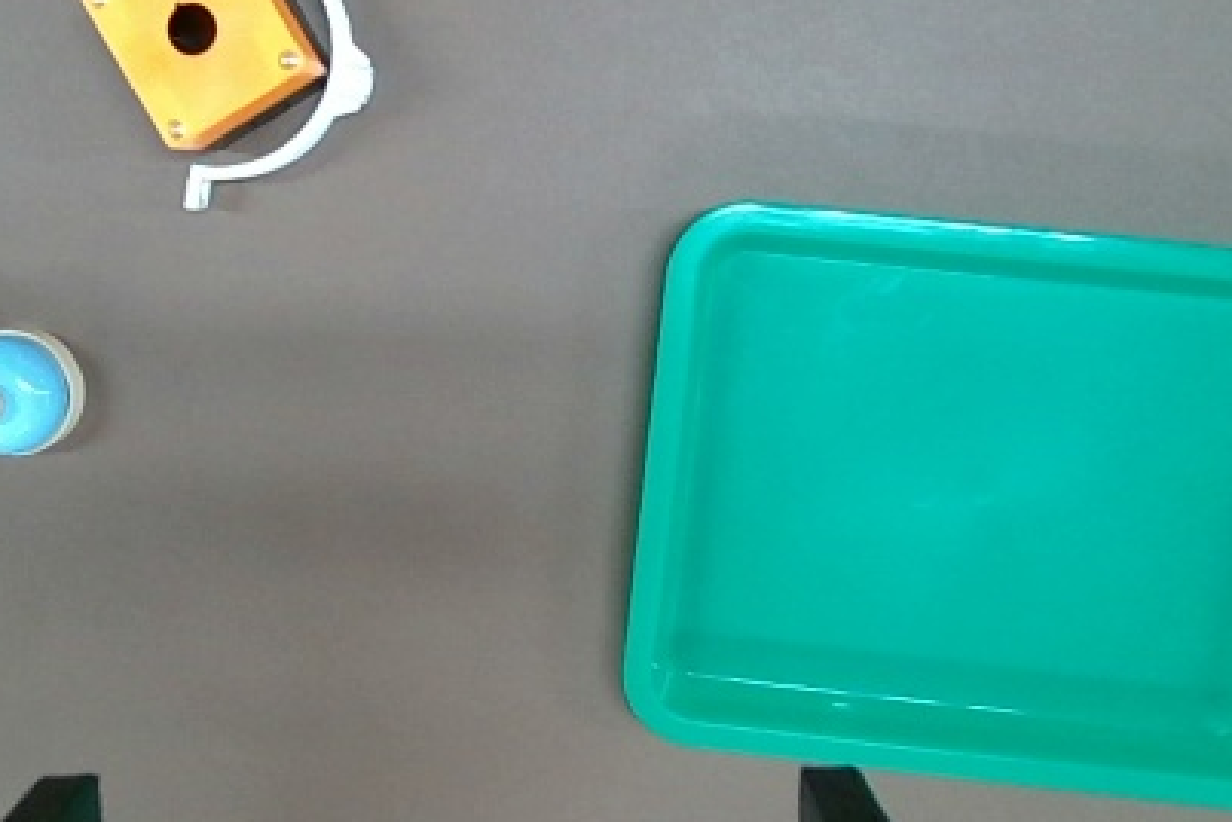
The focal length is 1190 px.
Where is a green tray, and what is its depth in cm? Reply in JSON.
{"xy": [1016, 502], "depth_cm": 56.8}
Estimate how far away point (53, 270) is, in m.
0.588
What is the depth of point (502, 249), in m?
0.569
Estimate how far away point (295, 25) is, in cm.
51.2
